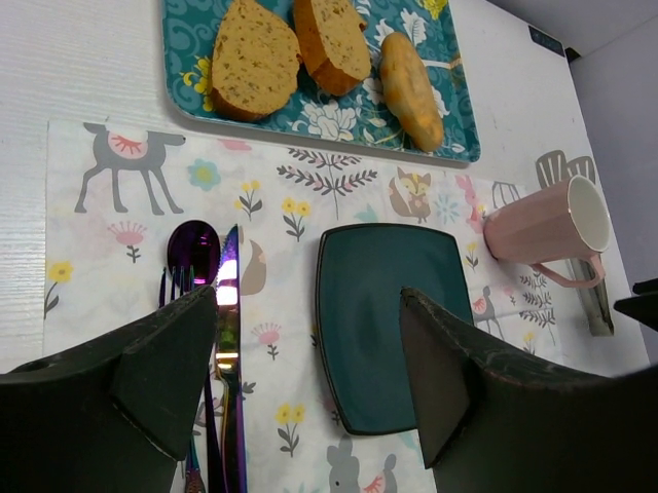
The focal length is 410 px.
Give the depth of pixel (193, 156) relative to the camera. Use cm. about 32.5 cm
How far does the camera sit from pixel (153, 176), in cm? about 30.5 cm
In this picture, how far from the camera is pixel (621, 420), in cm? about 4.4 cm
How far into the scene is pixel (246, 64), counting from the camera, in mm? about 340 mm
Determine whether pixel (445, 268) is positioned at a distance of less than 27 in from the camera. yes
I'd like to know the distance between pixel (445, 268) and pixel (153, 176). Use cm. about 28.8 cm
